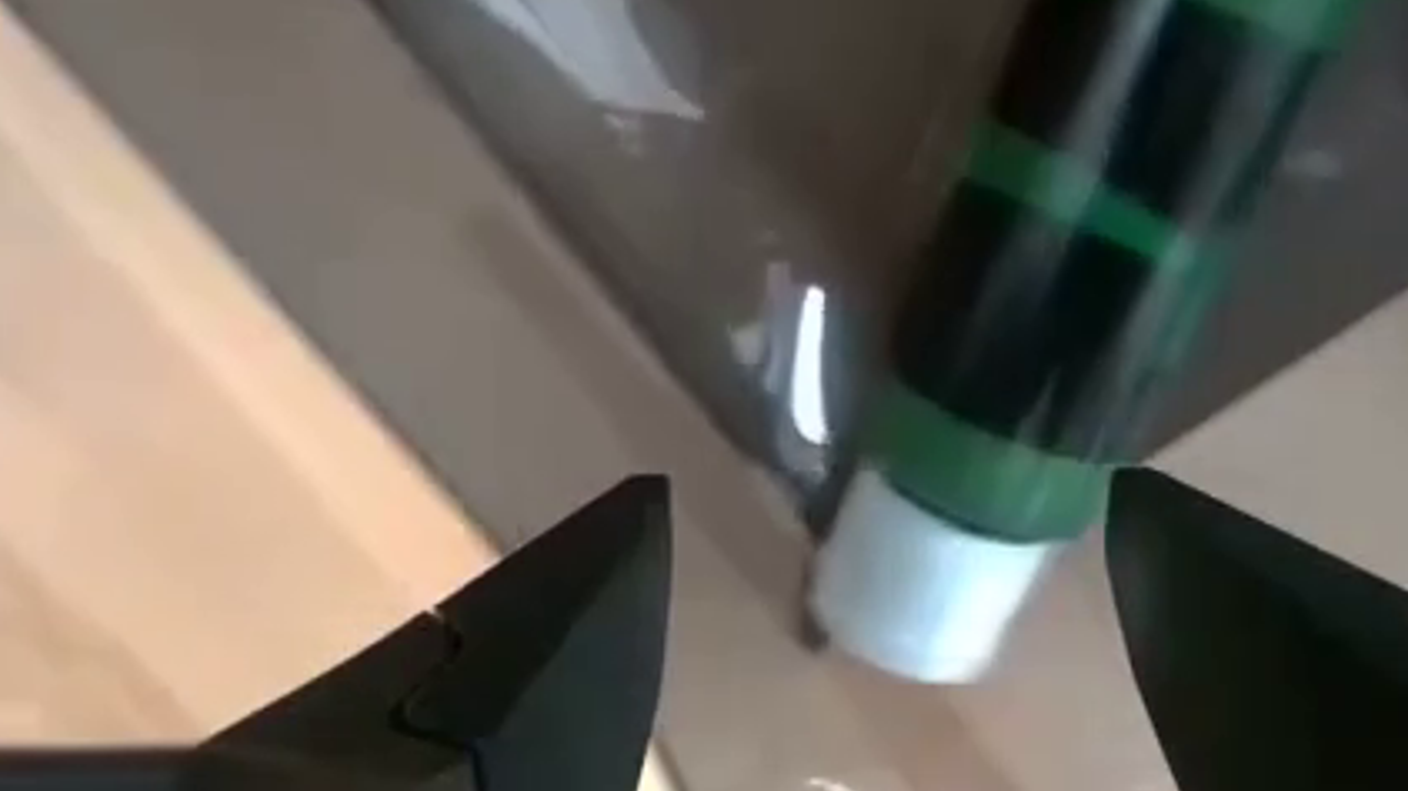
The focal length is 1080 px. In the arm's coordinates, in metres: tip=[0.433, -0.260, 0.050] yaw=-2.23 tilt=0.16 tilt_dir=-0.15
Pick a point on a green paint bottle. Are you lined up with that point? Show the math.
Green paint bottle: at (1086, 272)
Where the gripper would land: (909, 425)
Error right in the picture ≈ 0.020 m
Error up in the picture ≈ 0.022 m
Picture right, in the arm's axes = (cos(yaw), sin(yaw)) = (cos(-2.23), sin(-2.23)) = (-0.612, -0.790)
Picture up, in the arm's axes = (-sin(yaw), cos(yaw)) = (0.790, -0.612)
Move = error right * picture right + error up * picture up = 0.020 * (-0.612, -0.790) + 0.022 * (0.790, -0.612) = (0.005, -0.029) m
Target = tip + move = (0.433, -0.260) + (0.005, -0.029) = (0.438, -0.289) m
Length of the move = sqrt(0.005^2 + (-0.029)^2) = 0.029 m
Lined up (within 0.02 m)? 0.029 >= 0.02, so no
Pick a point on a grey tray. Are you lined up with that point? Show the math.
Grey tray: at (1286, 358)
Where the gripper would land: (909, 425)
Error right in the picture ≈ 0.055 m
Error up in the picture ≈ 0.004 m
Picture right, in the arm's axes = (cos(yaw), sin(yaw)) = (cos(-2.23), sin(-2.23)) = (-0.612, -0.790)
Picture up, in the arm's axes = (-sin(yaw), cos(yaw)) = (0.790, -0.612)
Move = error right * picture right + error up * picture up = 0.055 * (-0.612, -0.790) + 0.004 * (0.790, -0.612) = (-0.031, -0.046) m
Target = tip + move = (0.433, -0.260) + (-0.031, -0.046) = (0.402, -0.306) m
Length of the move = sqrt((-0.031)^2 + (-0.046)^2) = 0.055 m
Lined up (within 0.02 m)? 0.055 >= 0.02, so no
